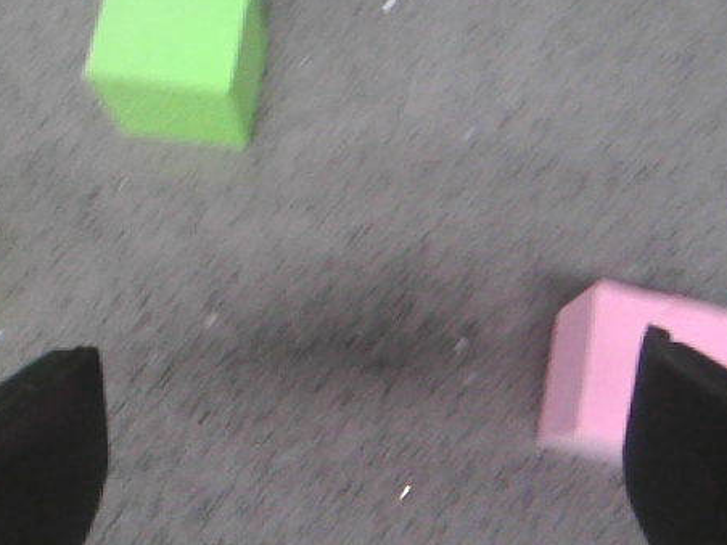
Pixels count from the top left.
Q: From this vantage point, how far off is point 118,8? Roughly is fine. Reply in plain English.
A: The camera is 13 inches from point 118,8.
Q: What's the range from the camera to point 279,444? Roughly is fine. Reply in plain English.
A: It's about 14 inches away.
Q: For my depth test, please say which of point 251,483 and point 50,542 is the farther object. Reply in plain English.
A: Point 251,483, by depth.
